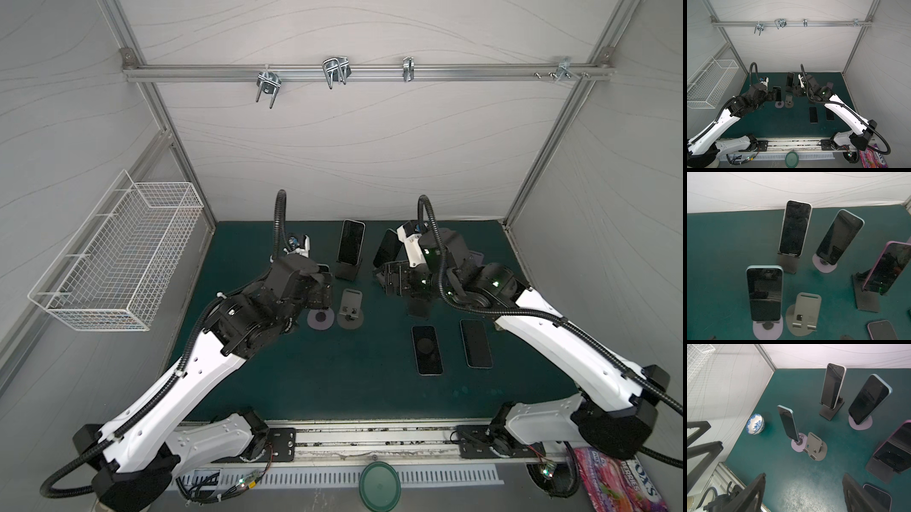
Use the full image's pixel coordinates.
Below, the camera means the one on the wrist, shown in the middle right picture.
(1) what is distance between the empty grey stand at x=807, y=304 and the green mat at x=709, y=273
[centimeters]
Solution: 32.3 cm
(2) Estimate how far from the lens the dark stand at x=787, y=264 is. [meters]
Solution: 0.487 m
